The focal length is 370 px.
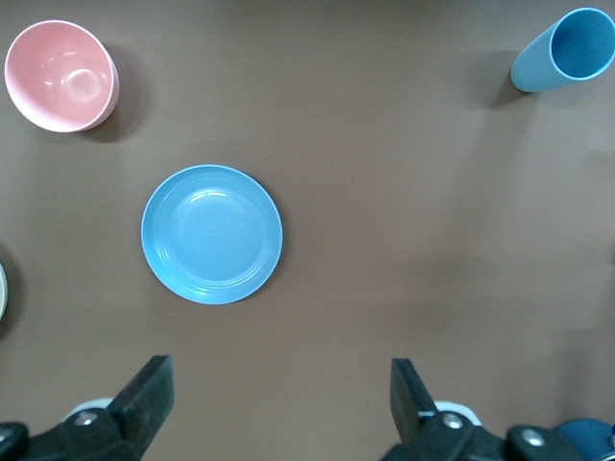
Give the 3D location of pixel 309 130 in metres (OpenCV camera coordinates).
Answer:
(0.000, -0.144, 0.525)

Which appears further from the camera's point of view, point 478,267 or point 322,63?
point 478,267

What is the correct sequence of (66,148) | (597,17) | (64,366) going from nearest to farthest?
(597,17)
(66,148)
(64,366)

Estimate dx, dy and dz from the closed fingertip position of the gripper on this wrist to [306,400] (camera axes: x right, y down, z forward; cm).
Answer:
(0.5, 20.0, 40.8)

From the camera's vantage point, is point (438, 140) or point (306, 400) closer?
point (438, 140)

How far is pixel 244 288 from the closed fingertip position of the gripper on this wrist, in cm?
38.5

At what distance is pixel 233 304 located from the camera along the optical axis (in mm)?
554

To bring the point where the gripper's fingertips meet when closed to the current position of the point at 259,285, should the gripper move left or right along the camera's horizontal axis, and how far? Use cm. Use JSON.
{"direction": "left", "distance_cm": 6.0}

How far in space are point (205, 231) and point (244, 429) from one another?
0.316 m

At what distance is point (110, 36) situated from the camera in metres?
0.509

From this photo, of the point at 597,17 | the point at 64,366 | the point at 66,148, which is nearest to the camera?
the point at 597,17

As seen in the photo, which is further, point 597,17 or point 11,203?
point 11,203

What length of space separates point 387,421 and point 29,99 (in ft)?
2.254

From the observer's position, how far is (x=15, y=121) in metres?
0.521

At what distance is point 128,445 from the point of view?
0.089 metres

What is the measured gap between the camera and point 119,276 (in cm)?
54.8

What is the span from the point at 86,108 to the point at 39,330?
0.339m

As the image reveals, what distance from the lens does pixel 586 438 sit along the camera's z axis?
546 mm

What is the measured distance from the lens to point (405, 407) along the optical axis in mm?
125

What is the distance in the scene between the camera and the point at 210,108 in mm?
521

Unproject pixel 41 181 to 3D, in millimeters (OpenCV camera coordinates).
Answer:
(-387, -72, 531)

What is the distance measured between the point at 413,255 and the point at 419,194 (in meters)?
0.090

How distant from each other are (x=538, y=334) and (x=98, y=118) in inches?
27.42

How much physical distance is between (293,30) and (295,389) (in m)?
0.524

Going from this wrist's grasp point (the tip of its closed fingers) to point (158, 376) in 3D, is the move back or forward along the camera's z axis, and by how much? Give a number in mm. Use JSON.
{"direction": "back", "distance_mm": 29}

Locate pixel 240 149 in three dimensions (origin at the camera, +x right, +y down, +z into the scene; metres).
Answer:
(-0.098, -0.117, 0.528)

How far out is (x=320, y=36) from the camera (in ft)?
1.676
